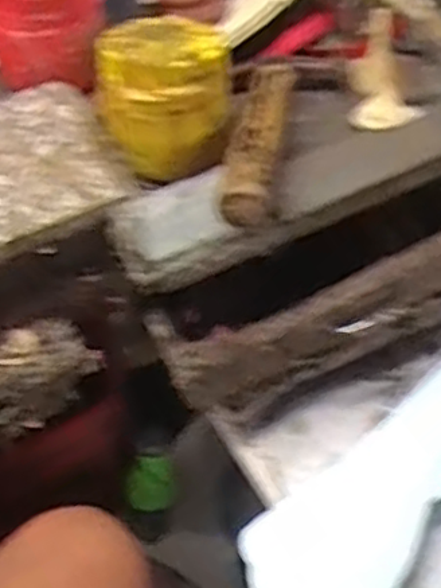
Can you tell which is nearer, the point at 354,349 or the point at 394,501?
the point at 394,501

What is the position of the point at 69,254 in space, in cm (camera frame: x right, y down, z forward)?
(-11.2, -2.9, 60.3)

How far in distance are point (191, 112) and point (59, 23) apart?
16.1 cm

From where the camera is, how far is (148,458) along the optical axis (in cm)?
79.9

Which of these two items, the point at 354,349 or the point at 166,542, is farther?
the point at 166,542

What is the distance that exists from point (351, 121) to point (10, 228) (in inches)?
11.28

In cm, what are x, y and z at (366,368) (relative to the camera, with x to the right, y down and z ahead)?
(12.8, 6.5, 70.5)

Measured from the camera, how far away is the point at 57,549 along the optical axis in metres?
0.551

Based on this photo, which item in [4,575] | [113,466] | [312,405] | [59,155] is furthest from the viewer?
[113,466]

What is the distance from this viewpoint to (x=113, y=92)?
1.958 ft

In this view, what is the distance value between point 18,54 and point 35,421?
0.300 m

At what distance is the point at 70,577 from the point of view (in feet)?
1.763

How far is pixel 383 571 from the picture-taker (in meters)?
0.563

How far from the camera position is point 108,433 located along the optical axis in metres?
0.886

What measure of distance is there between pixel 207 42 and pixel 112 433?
463mm

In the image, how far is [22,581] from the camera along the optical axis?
1.764 ft

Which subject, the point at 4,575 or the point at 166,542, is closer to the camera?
the point at 4,575

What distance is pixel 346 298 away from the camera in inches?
25.17

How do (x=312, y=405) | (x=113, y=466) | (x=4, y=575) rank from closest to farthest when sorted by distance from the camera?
(x=4, y=575) → (x=312, y=405) → (x=113, y=466)

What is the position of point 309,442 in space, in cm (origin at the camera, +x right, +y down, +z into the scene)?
(7.4, 12.2, 66.2)

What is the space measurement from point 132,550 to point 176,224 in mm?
236

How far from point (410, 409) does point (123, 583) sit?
0.851 ft

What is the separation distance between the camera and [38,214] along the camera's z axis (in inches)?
23.27
